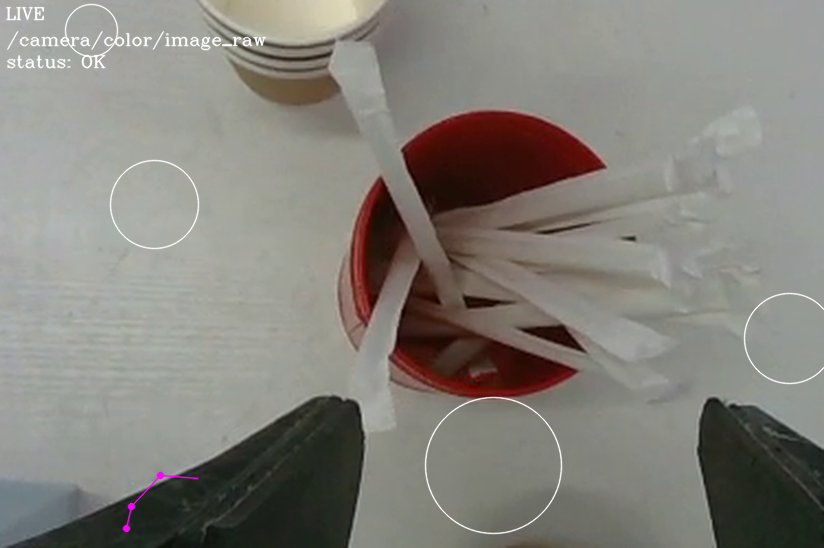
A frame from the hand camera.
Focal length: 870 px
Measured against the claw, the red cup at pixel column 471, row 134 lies left.
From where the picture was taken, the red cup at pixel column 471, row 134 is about 33.5 cm away.
